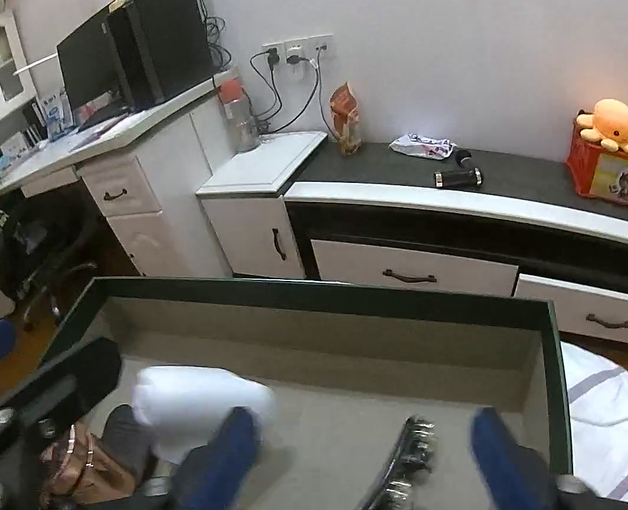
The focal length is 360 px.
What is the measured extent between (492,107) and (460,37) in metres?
0.240

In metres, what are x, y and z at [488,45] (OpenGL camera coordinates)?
(0.464, 0.634, -0.842)

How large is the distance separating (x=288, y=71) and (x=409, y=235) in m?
0.702

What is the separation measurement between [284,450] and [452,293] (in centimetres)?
11.3

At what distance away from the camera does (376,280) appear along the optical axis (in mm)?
1095

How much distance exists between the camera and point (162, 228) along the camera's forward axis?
3.405 ft

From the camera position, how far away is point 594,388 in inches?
5.79

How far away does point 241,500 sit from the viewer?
0.147m

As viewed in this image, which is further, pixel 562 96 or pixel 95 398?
pixel 562 96

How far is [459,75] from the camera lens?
93.9 cm

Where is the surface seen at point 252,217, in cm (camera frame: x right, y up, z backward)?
(-18.6, 11.6, -109.6)

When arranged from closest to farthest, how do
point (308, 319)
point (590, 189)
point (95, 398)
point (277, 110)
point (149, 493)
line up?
point (149, 493) → point (95, 398) → point (308, 319) → point (590, 189) → point (277, 110)

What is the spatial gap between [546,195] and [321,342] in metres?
0.888

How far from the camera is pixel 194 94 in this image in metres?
1.037

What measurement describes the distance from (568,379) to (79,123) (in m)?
2.156

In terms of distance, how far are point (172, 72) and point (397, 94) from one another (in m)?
0.705

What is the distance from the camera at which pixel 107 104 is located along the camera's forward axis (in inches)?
54.25

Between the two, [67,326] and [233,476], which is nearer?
[233,476]

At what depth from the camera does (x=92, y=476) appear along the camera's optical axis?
0.405 ft

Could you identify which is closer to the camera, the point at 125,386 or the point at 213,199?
the point at 125,386

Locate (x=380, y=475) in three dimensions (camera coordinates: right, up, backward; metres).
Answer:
(0.029, -0.101, -0.144)

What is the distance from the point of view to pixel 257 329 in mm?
203

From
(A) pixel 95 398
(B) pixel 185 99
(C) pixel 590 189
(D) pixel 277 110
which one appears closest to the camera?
(A) pixel 95 398
